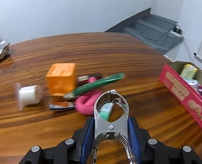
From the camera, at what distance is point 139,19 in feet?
5.950

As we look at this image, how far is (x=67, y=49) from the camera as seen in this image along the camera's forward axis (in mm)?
469

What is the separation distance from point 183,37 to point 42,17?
200.4 cm

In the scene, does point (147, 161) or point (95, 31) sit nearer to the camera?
point (147, 161)

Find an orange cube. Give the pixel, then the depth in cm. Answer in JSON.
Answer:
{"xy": [61, 79], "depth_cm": 22.6}

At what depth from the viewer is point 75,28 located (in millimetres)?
1694

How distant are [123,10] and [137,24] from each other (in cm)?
36.2

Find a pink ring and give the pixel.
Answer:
(85, 104)

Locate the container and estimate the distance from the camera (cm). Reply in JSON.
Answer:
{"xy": [187, 96], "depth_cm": 23.0}

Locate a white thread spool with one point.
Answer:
[28, 96]

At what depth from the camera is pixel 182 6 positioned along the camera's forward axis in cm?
102.0

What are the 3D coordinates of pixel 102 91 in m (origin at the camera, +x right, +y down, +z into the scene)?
(0.004, 0.022, 0.273)

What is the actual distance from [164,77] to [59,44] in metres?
0.470

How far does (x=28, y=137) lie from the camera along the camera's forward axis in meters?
0.162

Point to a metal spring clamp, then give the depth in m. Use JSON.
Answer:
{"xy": [111, 117], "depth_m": 0.215}

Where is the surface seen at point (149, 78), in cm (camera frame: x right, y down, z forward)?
(14.5, -1.2, 33.3)

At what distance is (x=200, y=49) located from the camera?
880 mm

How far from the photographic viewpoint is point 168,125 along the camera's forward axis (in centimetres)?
19.9

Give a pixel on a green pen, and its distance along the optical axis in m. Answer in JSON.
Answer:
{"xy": [98, 84], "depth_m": 0.212}

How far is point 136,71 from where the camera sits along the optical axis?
0.356 meters

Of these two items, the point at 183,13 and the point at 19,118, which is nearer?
the point at 19,118

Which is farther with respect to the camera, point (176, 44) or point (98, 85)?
point (176, 44)

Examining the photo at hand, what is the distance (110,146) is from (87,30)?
73.75 inches
